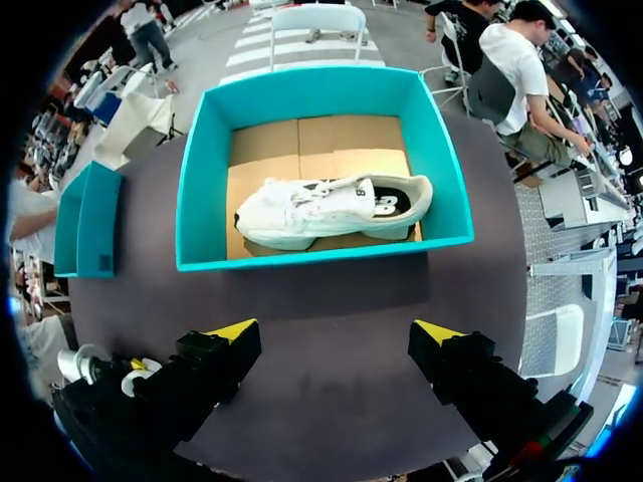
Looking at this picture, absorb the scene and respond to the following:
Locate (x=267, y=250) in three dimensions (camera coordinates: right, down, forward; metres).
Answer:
(-0.117, 0.006, 0.347)

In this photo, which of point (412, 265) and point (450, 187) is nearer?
point (450, 187)

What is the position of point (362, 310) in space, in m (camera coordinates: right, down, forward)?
(0.044, 0.109, 0.348)

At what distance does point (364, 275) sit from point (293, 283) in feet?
0.392

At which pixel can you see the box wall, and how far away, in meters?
(322, 256), 0.214 meters

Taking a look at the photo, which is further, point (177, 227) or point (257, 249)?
point (257, 249)

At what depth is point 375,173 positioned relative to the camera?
0.271 meters

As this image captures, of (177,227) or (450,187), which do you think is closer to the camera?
(177,227)

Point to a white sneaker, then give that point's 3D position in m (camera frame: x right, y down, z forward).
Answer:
[332, 210], at (-0.005, -0.045, 0.255)

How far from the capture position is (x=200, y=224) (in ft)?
0.861

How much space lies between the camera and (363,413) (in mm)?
329

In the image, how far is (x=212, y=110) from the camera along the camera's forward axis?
268 mm

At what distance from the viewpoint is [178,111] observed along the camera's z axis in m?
1.212

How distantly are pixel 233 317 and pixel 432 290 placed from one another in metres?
0.368

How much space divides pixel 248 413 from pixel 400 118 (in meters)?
0.701

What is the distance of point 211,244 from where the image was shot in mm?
294

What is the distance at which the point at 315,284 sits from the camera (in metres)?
0.350

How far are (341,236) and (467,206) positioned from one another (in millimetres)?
207

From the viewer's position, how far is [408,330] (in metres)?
0.348
